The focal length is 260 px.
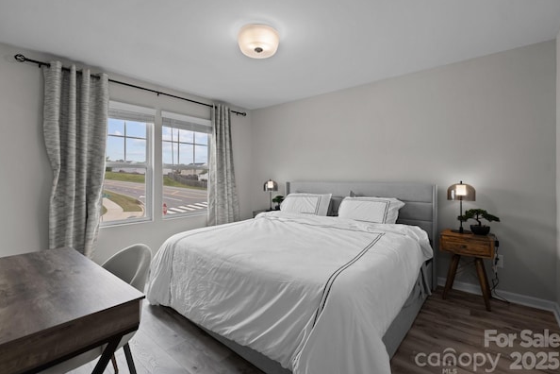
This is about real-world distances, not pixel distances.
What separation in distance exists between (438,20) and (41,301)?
3069 mm

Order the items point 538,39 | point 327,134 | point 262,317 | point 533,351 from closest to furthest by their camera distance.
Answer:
1. point 262,317
2. point 533,351
3. point 538,39
4. point 327,134

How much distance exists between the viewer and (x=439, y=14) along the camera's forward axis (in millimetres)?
2005

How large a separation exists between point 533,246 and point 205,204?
405cm

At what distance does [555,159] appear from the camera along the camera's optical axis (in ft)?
7.74

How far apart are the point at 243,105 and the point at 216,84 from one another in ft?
3.49

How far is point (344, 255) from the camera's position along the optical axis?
184 cm

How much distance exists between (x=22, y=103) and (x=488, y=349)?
4.56 m

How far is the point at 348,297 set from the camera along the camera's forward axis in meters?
1.32

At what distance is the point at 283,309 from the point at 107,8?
2.47 metres

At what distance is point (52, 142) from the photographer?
264 centimetres

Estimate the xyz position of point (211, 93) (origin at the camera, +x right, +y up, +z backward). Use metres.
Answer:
(-1.02, 1.40, -3.87)

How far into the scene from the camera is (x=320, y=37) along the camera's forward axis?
7.68 ft

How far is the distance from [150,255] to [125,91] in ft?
8.32

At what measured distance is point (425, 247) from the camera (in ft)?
7.93

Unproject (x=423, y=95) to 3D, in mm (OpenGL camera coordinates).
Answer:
(1701, 1076, -3059)

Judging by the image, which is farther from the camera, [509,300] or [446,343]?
[509,300]

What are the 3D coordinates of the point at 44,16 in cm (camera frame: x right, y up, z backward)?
(-186, 135, -204)

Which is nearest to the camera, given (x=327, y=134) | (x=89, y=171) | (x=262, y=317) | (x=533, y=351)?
(x=262, y=317)

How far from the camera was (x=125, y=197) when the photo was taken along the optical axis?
342 cm

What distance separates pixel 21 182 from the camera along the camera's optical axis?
8.41 feet

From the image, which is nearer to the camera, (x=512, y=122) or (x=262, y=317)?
(x=262, y=317)

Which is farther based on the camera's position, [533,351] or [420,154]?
[420,154]
